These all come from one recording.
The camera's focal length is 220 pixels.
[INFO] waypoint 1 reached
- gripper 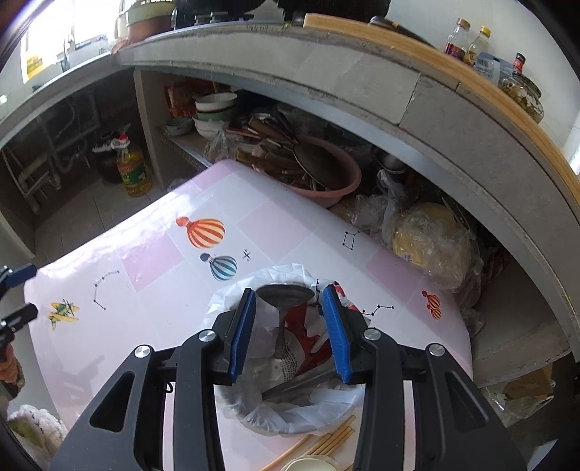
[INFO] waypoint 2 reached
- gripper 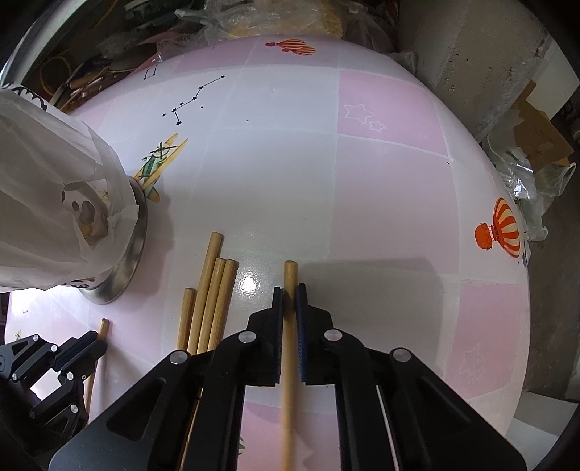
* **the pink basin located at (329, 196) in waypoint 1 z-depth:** 47 centimetres
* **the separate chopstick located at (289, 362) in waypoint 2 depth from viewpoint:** 12 centimetres
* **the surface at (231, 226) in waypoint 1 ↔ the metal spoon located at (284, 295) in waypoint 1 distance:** 24 centimetres
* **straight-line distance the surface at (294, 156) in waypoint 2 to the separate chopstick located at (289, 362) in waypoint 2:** 14 centimetres
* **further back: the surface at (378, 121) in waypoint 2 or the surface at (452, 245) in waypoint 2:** the surface at (378, 121) in waypoint 2
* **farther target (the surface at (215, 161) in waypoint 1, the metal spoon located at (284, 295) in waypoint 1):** the surface at (215, 161) in waypoint 1
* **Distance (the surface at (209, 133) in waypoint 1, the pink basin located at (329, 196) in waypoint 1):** 48 centimetres
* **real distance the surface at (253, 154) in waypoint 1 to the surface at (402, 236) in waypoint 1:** 39 centimetres
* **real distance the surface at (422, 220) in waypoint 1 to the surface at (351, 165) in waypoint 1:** 27 centimetres
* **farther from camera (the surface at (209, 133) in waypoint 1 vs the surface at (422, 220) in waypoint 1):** the surface at (209, 133) in waypoint 1
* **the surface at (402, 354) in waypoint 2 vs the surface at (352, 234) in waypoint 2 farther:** the surface at (352, 234) in waypoint 2
